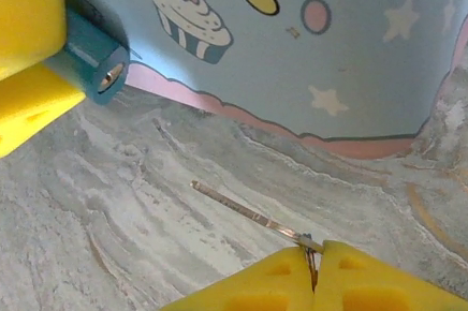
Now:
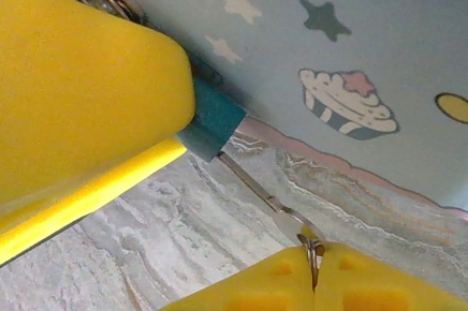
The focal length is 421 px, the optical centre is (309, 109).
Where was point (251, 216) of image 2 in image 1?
[209, 170]
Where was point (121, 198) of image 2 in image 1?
[86, 162]
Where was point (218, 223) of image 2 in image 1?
[178, 179]
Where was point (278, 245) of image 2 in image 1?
[234, 196]
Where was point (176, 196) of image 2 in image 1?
[140, 157]
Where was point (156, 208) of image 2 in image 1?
[120, 169]
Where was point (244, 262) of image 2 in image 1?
[201, 213]
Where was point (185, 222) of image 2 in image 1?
[147, 180]
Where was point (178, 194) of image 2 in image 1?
[142, 155]
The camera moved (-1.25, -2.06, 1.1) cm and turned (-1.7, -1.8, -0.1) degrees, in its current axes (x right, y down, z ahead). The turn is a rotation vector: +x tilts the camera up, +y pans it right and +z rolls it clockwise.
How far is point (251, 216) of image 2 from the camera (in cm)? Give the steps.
Same point in image 1: (209, 170)
Lens distortion: small
With the camera's turn undone = (209, 170) rotated by (1.7, 1.8, 0.1) degrees = (223, 157)
Parallax in y = 157 - 216 = -59 px
Pixels from centre = 157 - 109 = 48 px
Depth = (focal length × move down - pixels from centre × move ahead) / parallax = (421 × (-2.06) - 48 × 1.1) / (-59) = (-867.26 - 52.8) / (-59) = -920.06 / (-59) = 15.6 cm
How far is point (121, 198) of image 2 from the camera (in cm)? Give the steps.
Same point in image 1: (86, 162)
Lens distortion: small
With the camera's turn undone = (86, 162) rotated by (1.7, 1.8, 0.1) degrees = (103, 148)
Parallax in y = 148 - 198 = -50 px
Pixels from centre = 148 - 109 = 39 px
Depth = (focal length × move down - pixels from centre × move ahead) / parallax = (421 × (-2.06) - 39 × 1.1) / (-50) = (-867.26 - 42.9) / (-50) = -910.16 / (-50) = 18.2 cm
